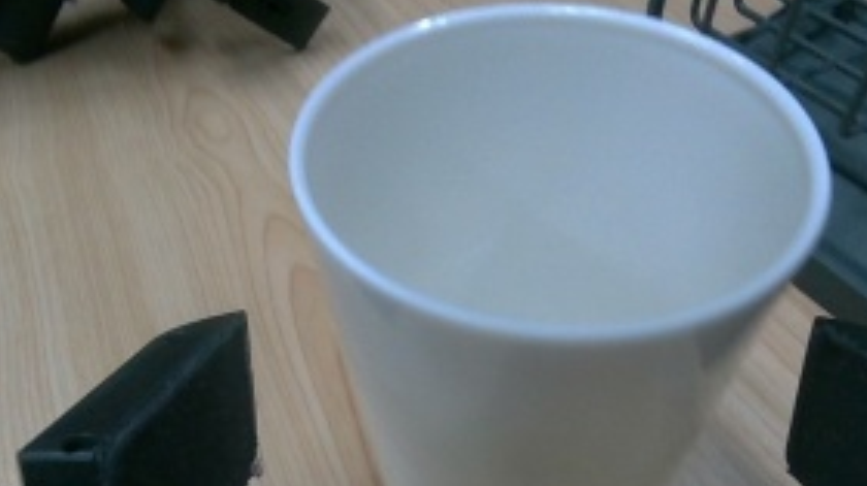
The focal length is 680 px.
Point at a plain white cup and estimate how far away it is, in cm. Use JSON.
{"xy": [562, 168], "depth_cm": 13.0}
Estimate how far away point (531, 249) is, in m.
0.141
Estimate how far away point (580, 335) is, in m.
0.069
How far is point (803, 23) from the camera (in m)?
0.243
